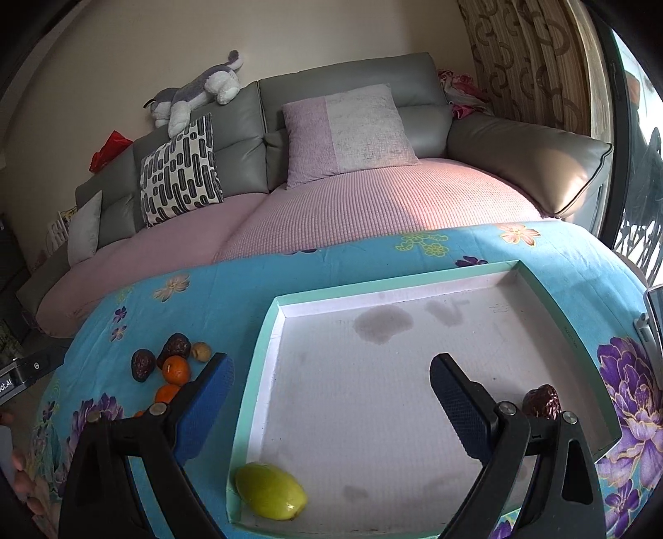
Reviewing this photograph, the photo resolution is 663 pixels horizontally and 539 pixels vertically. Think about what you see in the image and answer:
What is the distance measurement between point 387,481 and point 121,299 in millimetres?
573

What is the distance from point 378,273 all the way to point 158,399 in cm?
29.5

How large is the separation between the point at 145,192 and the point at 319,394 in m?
1.039

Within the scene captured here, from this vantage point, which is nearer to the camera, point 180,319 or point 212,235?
point 180,319

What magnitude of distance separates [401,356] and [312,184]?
0.590m

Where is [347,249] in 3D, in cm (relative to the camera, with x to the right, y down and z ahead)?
(2.6, -5.4, 38.1)

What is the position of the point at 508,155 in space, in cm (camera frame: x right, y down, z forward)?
(47.3, -34.4, 48.4)

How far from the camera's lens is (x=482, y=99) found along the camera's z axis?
2.536 ft

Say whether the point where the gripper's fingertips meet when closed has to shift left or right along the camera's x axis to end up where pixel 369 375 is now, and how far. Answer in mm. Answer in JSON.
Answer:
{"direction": "right", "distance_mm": 34}

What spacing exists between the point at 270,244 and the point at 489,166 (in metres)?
0.634

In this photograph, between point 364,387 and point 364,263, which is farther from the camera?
point 364,263

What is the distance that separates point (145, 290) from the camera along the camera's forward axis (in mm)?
420

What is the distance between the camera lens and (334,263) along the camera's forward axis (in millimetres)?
359

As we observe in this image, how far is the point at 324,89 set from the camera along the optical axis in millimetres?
787

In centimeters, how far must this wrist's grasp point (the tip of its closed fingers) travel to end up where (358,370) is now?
9.9

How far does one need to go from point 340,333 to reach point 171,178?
0.908m

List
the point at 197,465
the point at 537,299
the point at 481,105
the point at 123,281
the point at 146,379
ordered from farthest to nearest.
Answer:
the point at 481,105 → the point at 123,281 → the point at 146,379 → the point at 537,299 → the point at 197,465

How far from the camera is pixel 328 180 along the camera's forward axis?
678 mm

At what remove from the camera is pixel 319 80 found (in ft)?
2.564

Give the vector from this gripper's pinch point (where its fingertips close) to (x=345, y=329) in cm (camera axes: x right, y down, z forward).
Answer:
(1.5, 0.9, 13.0)

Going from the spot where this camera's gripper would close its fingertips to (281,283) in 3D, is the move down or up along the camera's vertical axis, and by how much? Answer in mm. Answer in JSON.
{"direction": "up", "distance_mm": 39}

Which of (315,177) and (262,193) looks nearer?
(315,177)

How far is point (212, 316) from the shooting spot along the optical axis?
12.69 inches

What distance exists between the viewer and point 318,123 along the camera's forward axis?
68.9cm

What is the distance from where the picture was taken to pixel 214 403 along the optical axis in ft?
0.279

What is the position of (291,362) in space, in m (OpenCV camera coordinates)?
(-0.038, 0.076, 0.239)

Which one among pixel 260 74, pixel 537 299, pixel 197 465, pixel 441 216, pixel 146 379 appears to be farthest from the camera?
pixel 260 74
